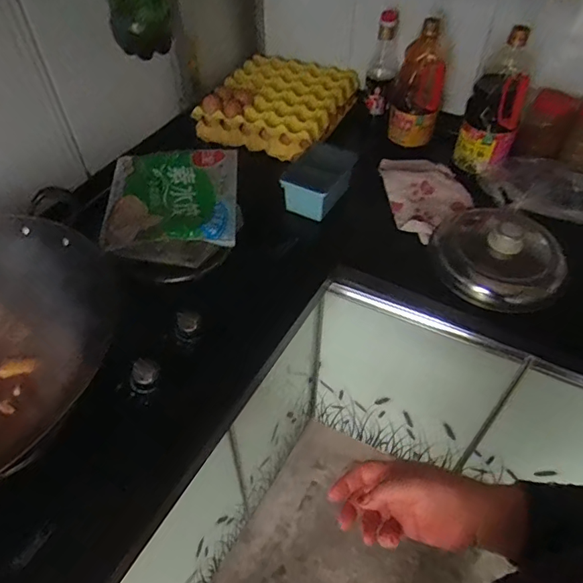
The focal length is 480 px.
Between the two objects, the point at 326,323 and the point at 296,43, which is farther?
the point at 296,43

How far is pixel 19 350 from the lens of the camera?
0.604 m

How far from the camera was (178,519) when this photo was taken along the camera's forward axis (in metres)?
1.013

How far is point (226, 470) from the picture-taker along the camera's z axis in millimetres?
1082

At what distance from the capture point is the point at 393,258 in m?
0.892

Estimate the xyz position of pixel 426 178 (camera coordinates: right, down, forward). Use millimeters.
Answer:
(281, -234, 1018)

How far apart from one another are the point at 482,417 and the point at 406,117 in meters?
0.677

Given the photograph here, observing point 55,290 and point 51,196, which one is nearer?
point 55,290

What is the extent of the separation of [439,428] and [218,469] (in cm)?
53.1

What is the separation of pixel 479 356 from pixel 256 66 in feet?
2.893

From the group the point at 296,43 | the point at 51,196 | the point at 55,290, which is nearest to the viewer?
the point at 55,290

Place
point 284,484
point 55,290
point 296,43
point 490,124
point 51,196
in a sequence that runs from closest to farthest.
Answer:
point 55,290
point 51,196
point 490,124
point 296,43
point 284,484

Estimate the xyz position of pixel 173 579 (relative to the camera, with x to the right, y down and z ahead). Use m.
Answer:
(-0.241, 0.586, 0.958)

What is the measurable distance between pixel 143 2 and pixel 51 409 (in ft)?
2.147

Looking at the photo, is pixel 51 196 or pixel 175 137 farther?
pixel 175 137

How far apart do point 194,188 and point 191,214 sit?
0.252 feet

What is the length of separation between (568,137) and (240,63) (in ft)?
2.513

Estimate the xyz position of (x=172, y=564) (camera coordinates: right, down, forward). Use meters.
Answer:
(-0.245, 0.563, 0.971)

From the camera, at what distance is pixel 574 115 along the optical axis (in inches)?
39.13

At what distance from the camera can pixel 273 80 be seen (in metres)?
1.197

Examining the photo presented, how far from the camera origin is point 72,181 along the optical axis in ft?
3.175

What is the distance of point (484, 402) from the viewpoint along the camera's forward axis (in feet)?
3.341

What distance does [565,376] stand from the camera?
0.842 metres
